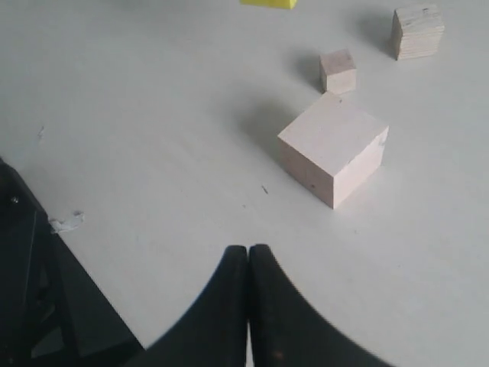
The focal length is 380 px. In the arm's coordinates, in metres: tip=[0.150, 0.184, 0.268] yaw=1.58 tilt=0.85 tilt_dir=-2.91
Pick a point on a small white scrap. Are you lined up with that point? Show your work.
Small white scrap: at (65, 222)
Spot straight below the gripper: (306, 333)
Offset right in the image ≈ -0.304 m
Offset up in the image ≈ 0.134 m
Image right, in the arm's axes = (cos(yaw), sin(yaw)) = (cos(1.58), sin(1.58)) = (-0.009, 1.000)
Image up, in the arm's axes = (-sin(yaw), cos(yaw)) = (-1.000, -0.009)
Move = offset right · image right + offset up · image up = -0.304 · (-0.009, 1.000) + 0.134 · (-1.000, -0.009) = (-0.131, -0.305) m
Goal = tip + move = (0.150, 0.184) + (-0.131, -0.305) = (0.019, -0.121) m
Distance to move = √((-0.131)² + (-0.305)²) = 0.332 m
Lined up (within 0.02 m)? 0.332 ≥ 0.02, so no
